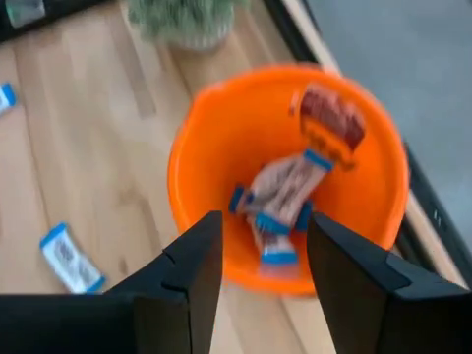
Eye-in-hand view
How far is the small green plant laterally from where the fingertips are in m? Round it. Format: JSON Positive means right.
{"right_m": -0.09}
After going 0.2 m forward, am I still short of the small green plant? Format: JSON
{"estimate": true}
